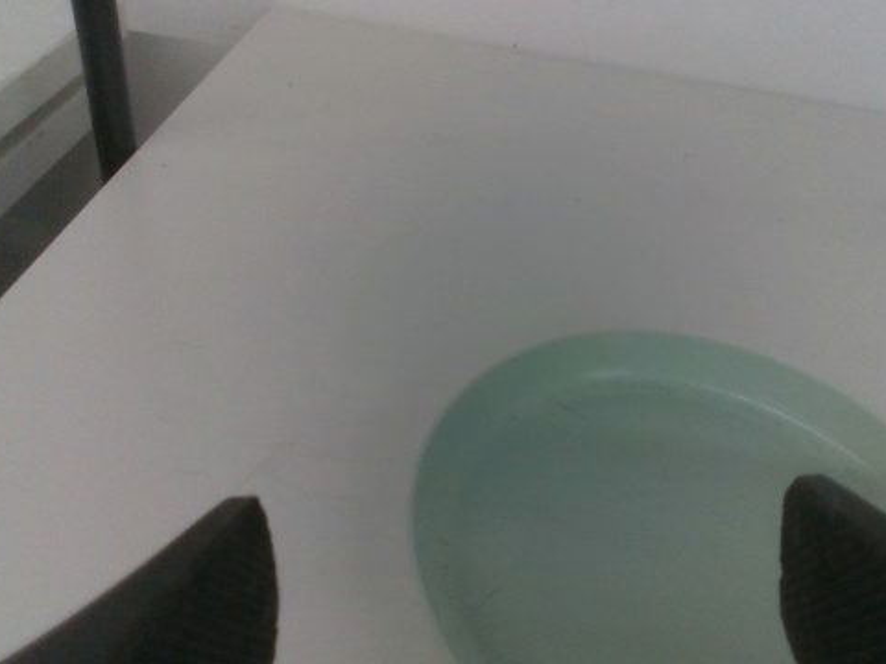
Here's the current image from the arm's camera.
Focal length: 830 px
Operator: Relative to the TCP, is the dark post at (107,76) off to the right? True or false?
Robot: False
Operator: Tell me how far into the scene the dark post at (107,76) sits, measured from the camera. Measure in mm.
Robot: The camera is 374 mm from the dark post at (107,76).
Operator: gripper has to go left to reach the mint green bowl at (621,450)? True or false?
Robot: False
Operator: How far is the mint green bowl at (621,450) from where the picture was taken? Measure in mm.
Robot: Around 300 mm.
